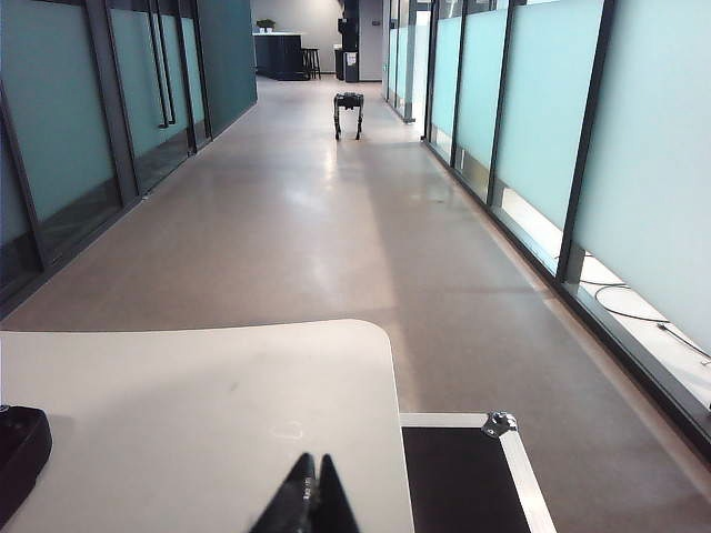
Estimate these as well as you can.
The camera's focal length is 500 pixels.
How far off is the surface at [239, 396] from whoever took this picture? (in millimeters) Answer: 484mm.
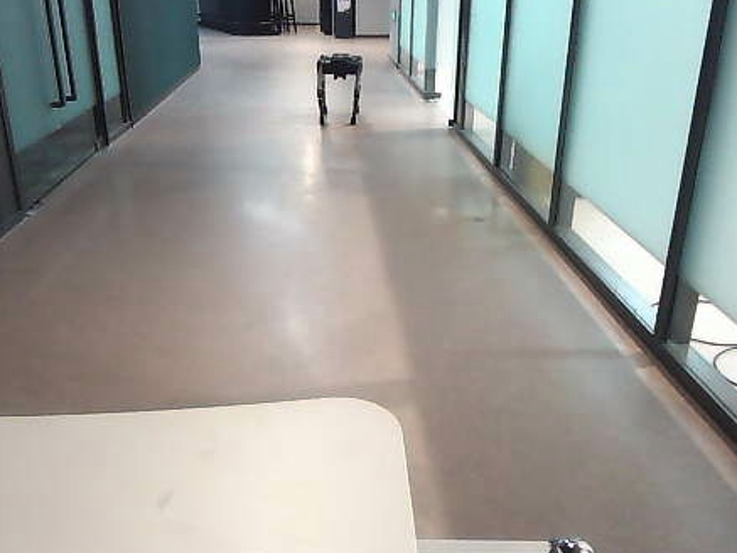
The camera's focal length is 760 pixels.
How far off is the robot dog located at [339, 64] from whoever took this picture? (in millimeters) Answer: 5691mm.
